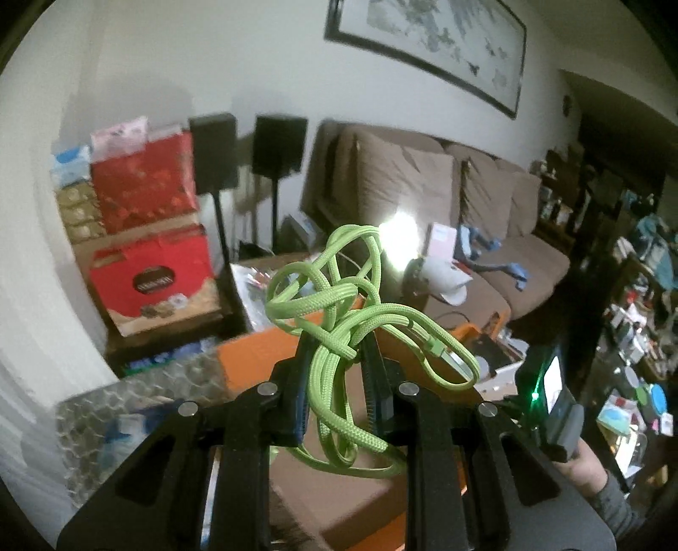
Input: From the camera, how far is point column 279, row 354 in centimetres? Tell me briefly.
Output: About 35.9 cm from the camera.
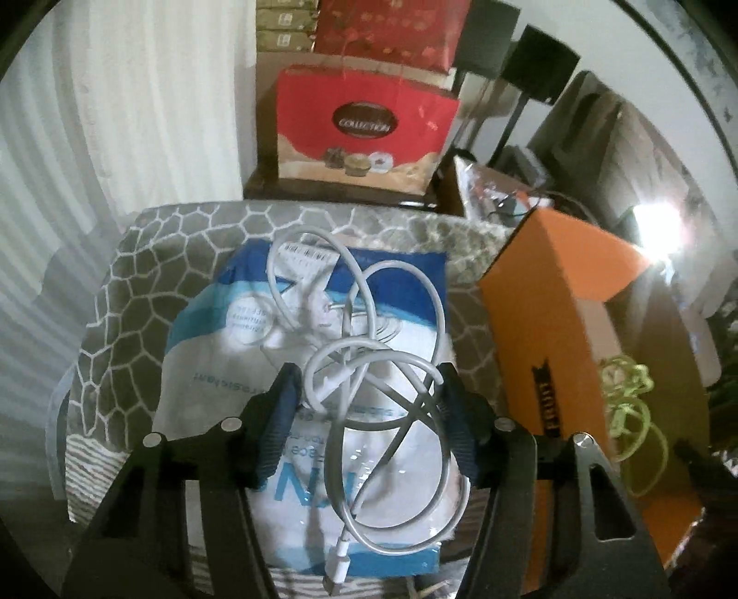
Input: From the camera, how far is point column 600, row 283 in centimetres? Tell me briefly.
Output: About 24.3 cm from the camera.
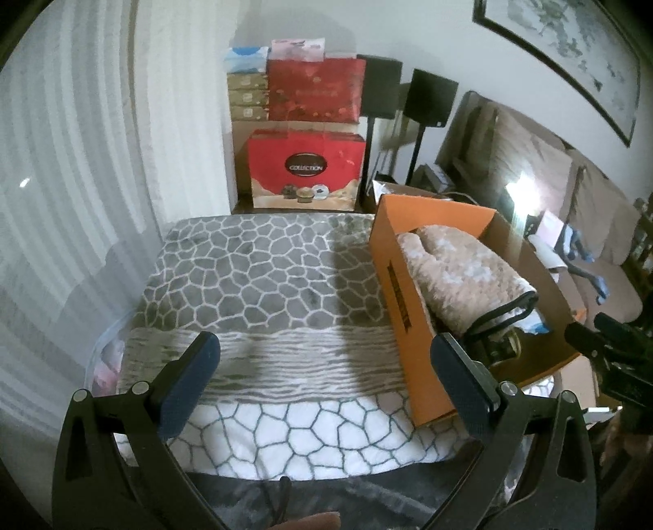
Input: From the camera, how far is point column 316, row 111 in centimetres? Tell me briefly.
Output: About 65.1 cm from the camera.
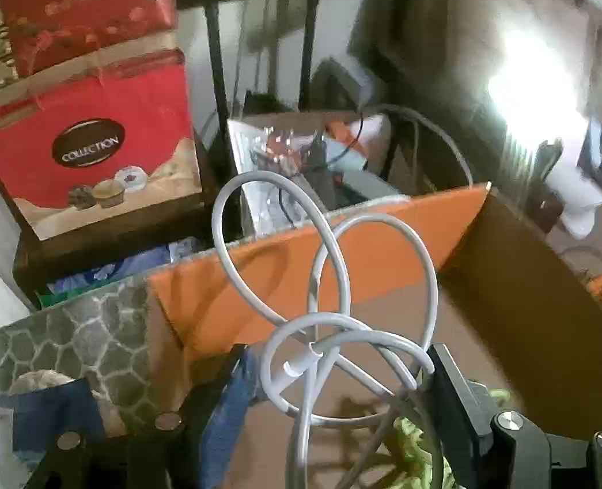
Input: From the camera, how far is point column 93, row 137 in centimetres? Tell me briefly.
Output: About 43.8 cm from the camera.
